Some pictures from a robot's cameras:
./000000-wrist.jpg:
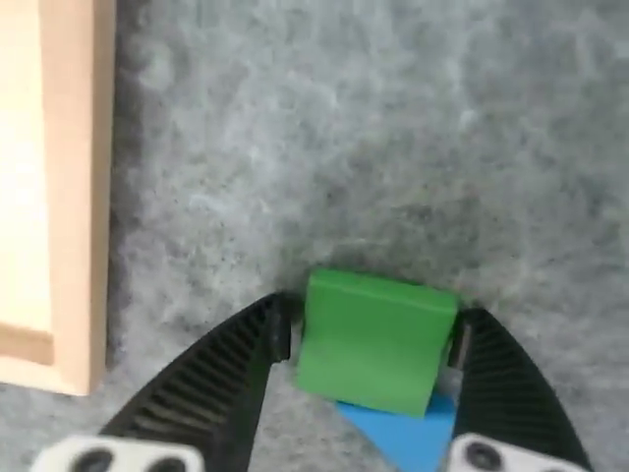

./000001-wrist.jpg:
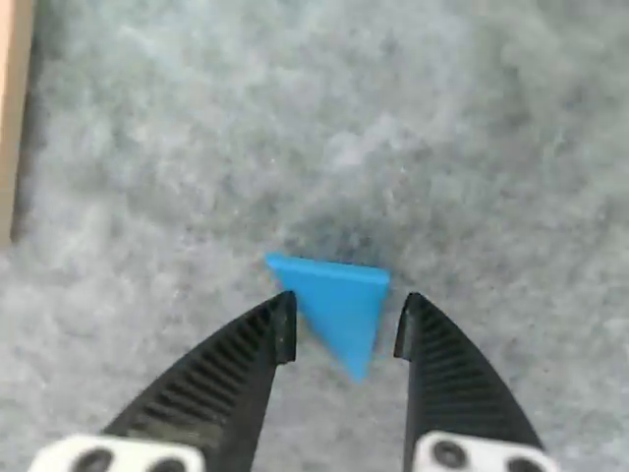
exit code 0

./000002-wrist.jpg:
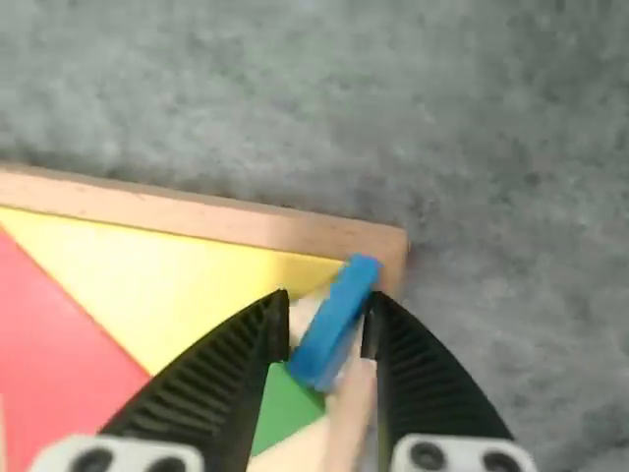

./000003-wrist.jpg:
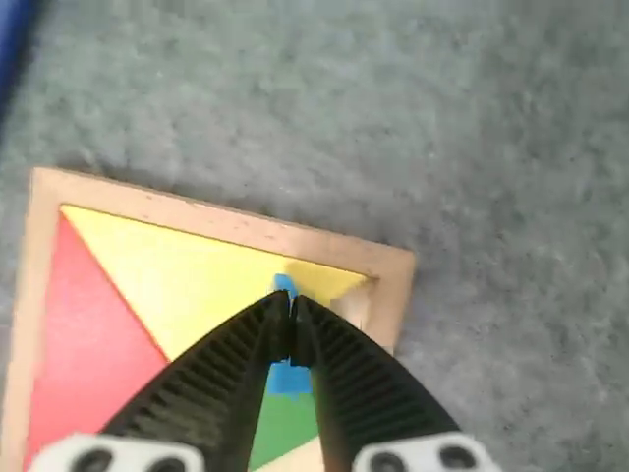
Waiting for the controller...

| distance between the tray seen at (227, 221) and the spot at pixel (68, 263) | 2 inches |
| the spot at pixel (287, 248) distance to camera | 6 inches |
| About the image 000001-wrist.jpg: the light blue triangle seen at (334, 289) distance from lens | 5 inches |
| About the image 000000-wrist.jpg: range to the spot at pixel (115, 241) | 4 inches |
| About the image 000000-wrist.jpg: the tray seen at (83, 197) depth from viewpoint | 4 inches |
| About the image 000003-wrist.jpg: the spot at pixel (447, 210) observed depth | 6 inches |
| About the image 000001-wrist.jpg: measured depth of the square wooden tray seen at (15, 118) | 4 inches |
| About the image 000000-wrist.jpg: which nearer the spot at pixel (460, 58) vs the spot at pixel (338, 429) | the spot at pixel (460, 58) |
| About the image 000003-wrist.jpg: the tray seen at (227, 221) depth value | 5 inches |
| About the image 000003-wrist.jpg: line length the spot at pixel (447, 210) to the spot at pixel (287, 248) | 2 inches |
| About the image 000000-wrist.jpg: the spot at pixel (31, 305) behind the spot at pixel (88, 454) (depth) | 2 inches |
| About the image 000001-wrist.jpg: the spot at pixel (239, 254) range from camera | 5 inches |
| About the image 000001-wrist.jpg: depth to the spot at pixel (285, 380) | 5 inches |
